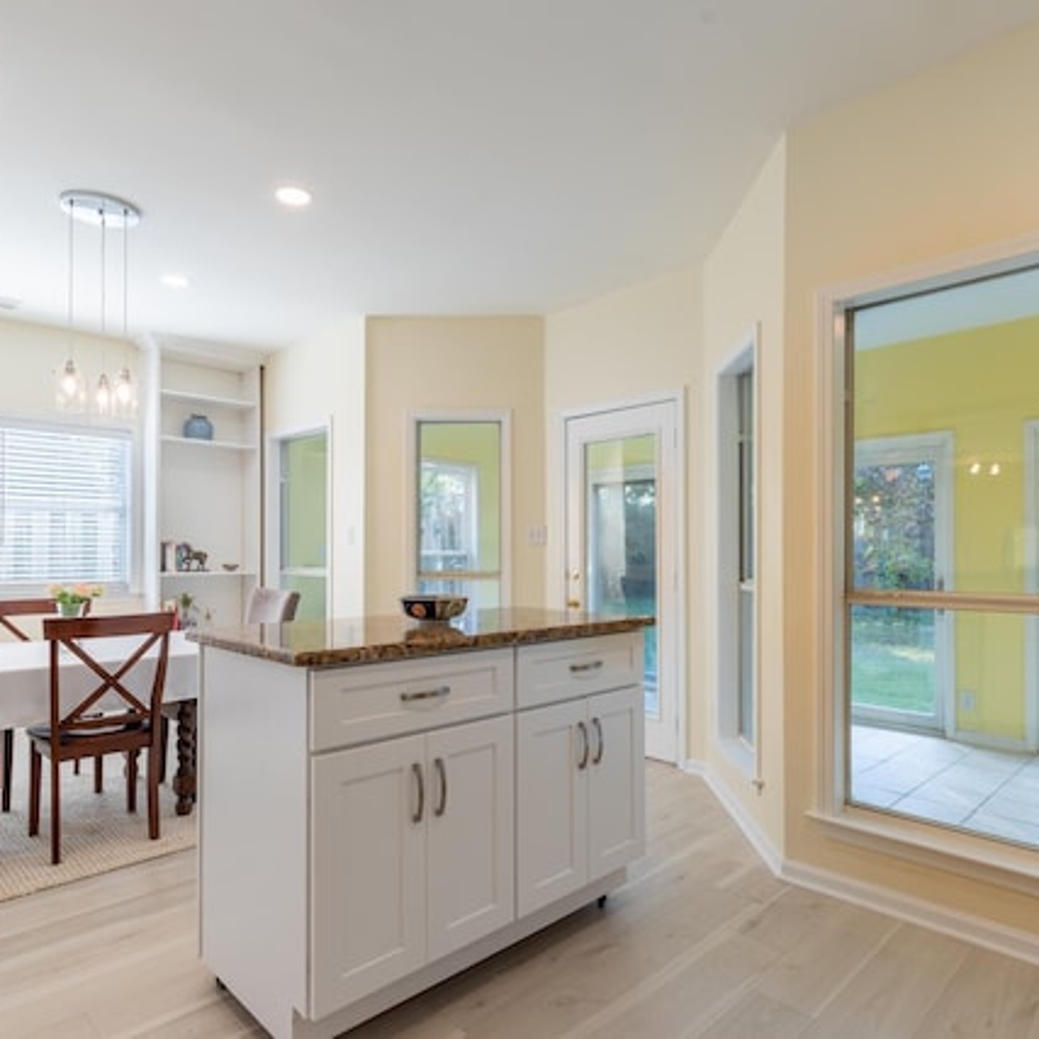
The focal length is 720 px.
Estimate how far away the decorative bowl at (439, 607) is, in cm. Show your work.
Edge pixels: (401, 607), (467, 607)
Actual size ≈ 21.4 cm
Size in the image = 467 − 401 = 66 px
Depth = focal length × actual size ÷ size in the image = 720 × 21.4 ÷ 66 = 233.5 cm
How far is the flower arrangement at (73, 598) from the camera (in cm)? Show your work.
Edge pixels: (50, 592), (103, 590)
Actual size ≈ 26.5 cm
Size in the image = √((103 − 50)² + (592 − 590)²) = 53 px
Depth = focal length × actual size ÷ size in the image = 720 × 26.5 ÷ 53 = 360.0 cm
